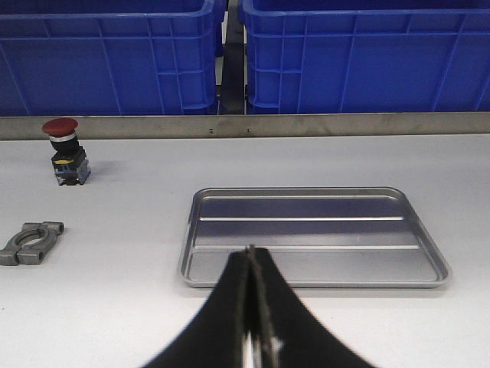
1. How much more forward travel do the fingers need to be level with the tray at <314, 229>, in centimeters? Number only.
23.4
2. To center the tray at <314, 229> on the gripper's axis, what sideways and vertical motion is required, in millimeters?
right 69; down 112
